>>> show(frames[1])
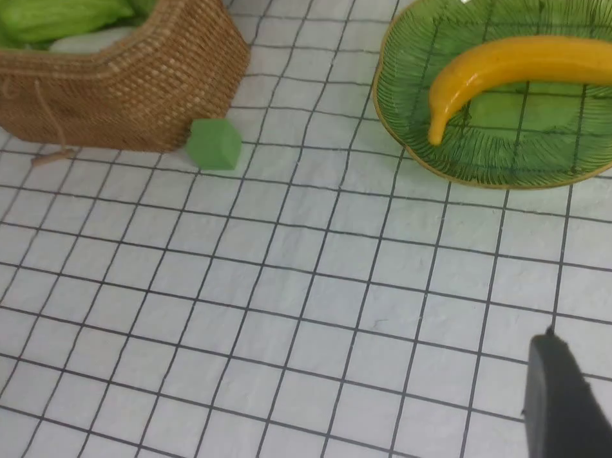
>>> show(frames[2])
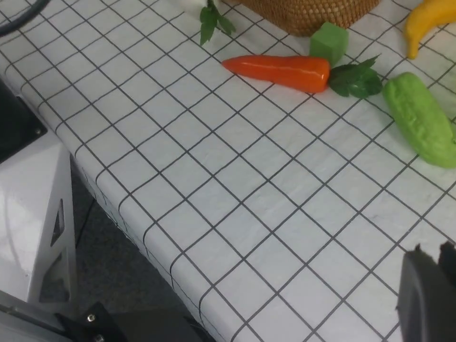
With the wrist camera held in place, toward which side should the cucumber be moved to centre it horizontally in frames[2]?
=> left
